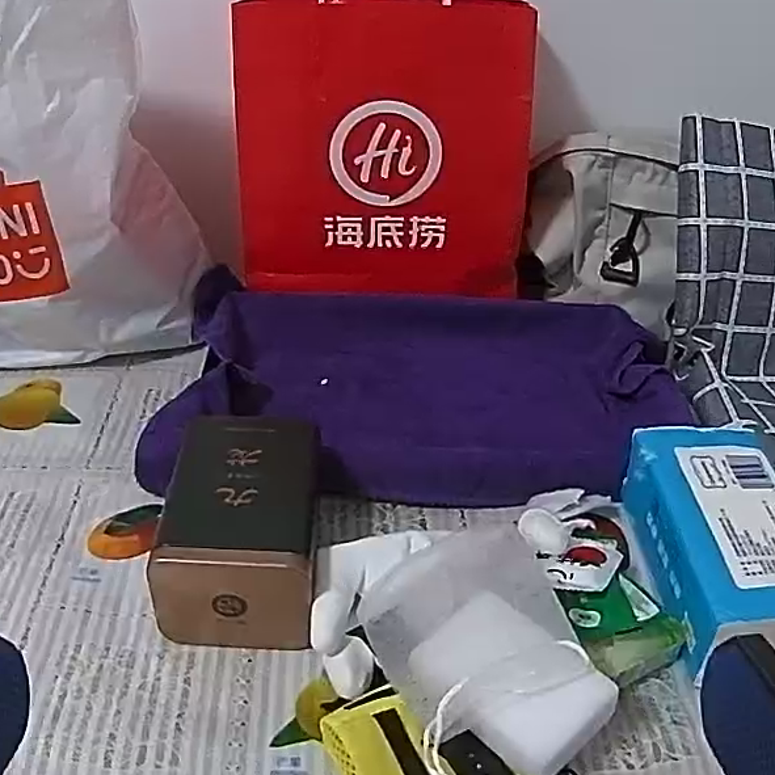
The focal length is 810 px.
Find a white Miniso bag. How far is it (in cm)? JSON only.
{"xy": [49, 241], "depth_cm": 52.8}
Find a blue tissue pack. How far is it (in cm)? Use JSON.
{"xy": [725, 543], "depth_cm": 39.6}
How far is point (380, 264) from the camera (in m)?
0.645
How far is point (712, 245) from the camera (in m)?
0.573
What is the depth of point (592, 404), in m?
0.583
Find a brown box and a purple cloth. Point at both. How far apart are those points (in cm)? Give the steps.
Brown box: at (231, 567), depth ≈ 37.6 cm
Purple cloth: at (434, 401), depth ≈ 59.2 cm
Offset in the image plane ≈ 14.0 cm
Depth offset = 59.2 - 37.6 = 21.6 cm
Straight-line distance = √(offset in the image plane² + depth offset²) = √(14.0² + 21.6²) = 25.7 cm
